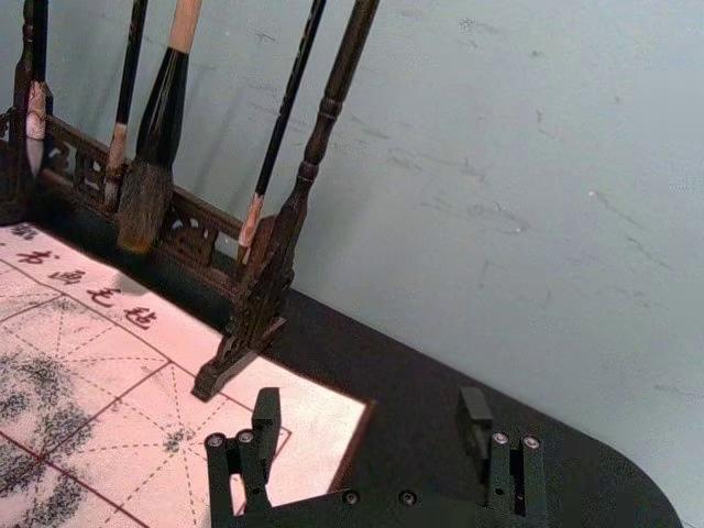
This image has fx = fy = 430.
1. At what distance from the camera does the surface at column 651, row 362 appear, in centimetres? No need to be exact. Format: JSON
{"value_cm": 38}
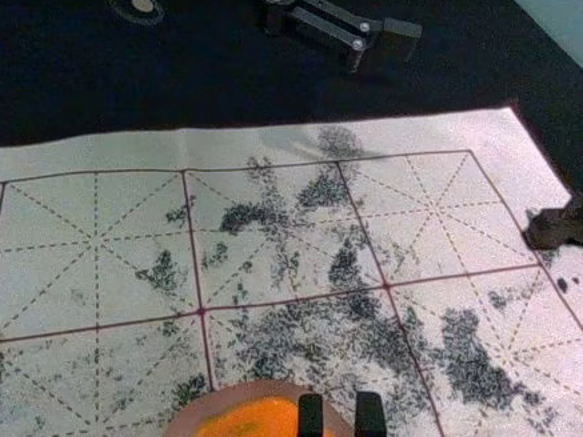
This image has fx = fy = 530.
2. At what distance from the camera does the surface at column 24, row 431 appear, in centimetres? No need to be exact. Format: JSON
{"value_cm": 22}
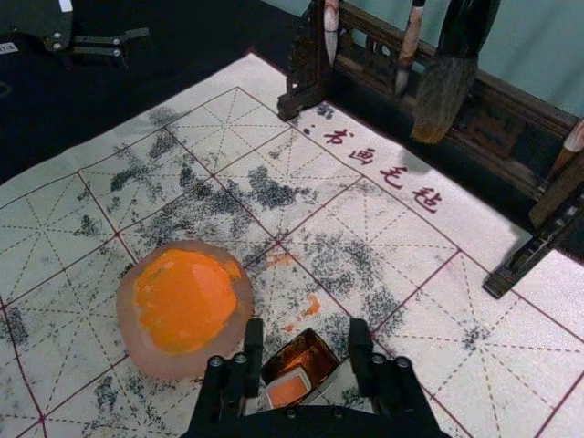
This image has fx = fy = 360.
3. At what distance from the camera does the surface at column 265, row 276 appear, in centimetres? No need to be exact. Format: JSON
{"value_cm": 27}
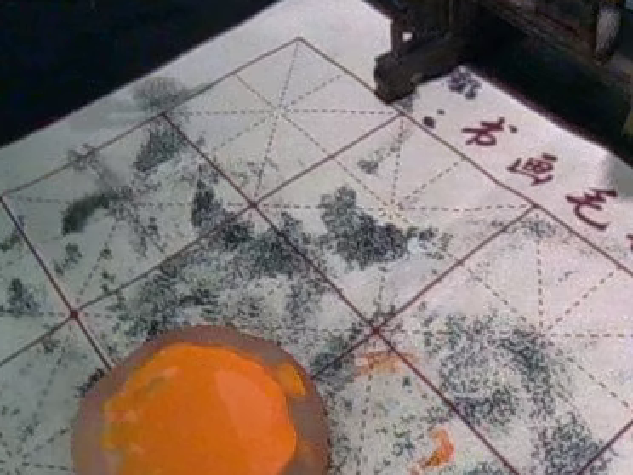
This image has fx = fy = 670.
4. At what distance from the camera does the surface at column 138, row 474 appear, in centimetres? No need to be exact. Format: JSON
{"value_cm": 25}
